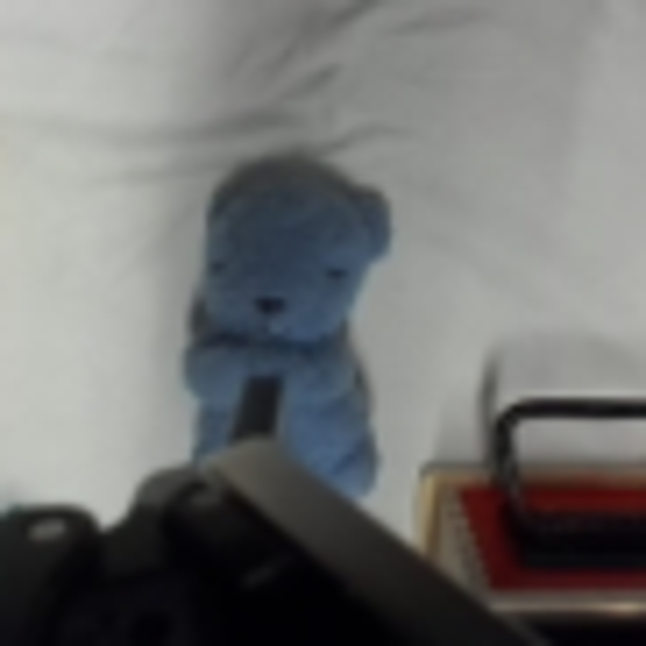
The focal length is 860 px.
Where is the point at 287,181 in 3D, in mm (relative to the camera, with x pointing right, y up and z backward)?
(-16, 63, -376)

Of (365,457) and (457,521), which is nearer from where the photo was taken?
(365,457)

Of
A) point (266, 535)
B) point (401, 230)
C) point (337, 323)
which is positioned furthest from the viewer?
point (401, 230)

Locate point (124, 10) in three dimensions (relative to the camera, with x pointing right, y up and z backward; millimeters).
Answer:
(-84, 132, -357)

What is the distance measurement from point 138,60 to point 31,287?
0.380ft

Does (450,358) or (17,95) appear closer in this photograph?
(17,95)

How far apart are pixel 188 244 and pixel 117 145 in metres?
0.054

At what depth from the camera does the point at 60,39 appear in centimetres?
36.0

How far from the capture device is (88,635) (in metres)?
0.102

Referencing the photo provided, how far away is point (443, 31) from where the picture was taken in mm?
367

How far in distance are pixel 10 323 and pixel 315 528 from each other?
1.125 ft

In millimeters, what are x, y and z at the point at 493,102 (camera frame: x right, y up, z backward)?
(76, 99, -379)

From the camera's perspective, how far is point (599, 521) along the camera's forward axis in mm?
403

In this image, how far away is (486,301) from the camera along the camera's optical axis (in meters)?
0.413

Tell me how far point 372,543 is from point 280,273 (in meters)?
0.263

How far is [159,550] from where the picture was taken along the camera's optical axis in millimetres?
107

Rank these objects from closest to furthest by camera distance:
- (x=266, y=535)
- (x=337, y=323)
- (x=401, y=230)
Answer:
1. (x=266, y=535)
2. (x=337, y=323)
3. (x=401, y=230)

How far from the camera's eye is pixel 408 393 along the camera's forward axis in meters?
0.428

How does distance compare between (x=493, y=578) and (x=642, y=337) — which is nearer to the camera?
(x=493, y=578)

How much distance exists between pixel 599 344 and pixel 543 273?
4.9 centimetres

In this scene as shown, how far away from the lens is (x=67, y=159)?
14.91 inches

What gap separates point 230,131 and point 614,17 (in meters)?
0.176

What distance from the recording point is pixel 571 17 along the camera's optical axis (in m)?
0.367
